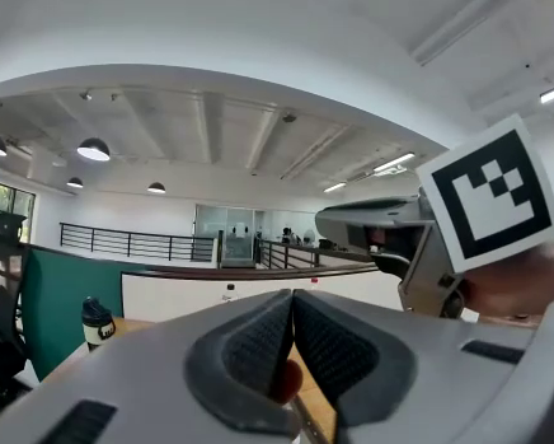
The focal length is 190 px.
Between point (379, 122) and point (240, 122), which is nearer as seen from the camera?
point (379, 122)

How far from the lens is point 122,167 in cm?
553.2

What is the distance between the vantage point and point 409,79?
1.572m

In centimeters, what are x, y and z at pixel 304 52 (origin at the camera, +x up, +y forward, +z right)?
(135.4, 118.3, 20.8)

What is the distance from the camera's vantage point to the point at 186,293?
0.831 meters

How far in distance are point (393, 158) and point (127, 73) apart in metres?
5.432

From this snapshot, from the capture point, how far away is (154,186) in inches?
200.34

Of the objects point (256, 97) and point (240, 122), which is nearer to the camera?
point (256, 97)

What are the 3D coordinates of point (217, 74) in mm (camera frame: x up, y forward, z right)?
(940, 1000, -398)

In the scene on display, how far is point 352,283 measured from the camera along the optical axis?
1.080 meters

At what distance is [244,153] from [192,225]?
299.8 cm

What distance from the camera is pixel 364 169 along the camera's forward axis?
5.091 meters

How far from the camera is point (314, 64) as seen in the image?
3.938 feet

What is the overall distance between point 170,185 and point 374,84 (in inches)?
252.55

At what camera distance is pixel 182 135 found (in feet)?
14.833

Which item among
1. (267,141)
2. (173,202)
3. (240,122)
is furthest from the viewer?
(173,202)

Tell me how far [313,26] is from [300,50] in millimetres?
465

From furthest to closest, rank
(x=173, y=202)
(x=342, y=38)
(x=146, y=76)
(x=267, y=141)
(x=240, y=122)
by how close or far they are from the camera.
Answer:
(x=173, y=202)
(x=267, y=141)
(x=240, y=122)
(x=342, y=38)
(x=146, y=76)

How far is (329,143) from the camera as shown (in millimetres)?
4209

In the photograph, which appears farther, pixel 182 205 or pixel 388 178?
pixel 182 205

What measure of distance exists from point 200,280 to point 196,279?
1.9 centimetres

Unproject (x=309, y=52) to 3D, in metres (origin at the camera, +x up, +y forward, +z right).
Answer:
(1.373, 1.195, 0.253)

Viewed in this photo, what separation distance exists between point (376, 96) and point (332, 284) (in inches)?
63.55
